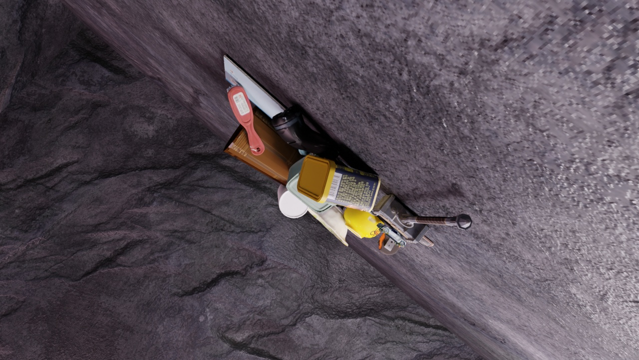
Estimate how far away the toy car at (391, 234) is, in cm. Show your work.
Edge pixels: (378, 223), (405, 245)
Real span parallel to the image plane ≈ 8.8 cm
Span in pixels = √((405 − 378)² + (245 − 223)²) = 35 px
Focal length ≈ 460 px
Depth = focal length × real span / span in pixels = 460 × 8.8 / 35 = 115.7 cm
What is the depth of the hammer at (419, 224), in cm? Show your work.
Edge pixels: (376, 204), (467, 229)
Real span parallel to the image plane ≈ 15.3 cm
Span in pixels = √((467 − 376)² + (229 − 204)²) = 94 px
Depth = focal length × real span / span in pixels = 460 × 15.3 / 94 = 74.9 cm
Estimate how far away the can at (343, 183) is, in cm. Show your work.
Edge pixels: (299, 175), (377, 195)
Real span parallel to the image plane ≈ 14.9 cm
Span in pixels = √((377 − 299)² + (195 − 175)²) = 81 px
Depth = focal length × real span / span in pixels = 460 × 14.9 / 81 = 84.6 cm
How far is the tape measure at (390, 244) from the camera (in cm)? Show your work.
Edge pixels: (379, 237), (397, 250)
Real span parallel to the image plane ≈ 6.1 cm
Span in pixels = √((397 − 379)² + (250 − 237)²) = 22 px
Depth = focal length × real span / span in pixels = 460 × 6.1 / 22 = 127.5 cm
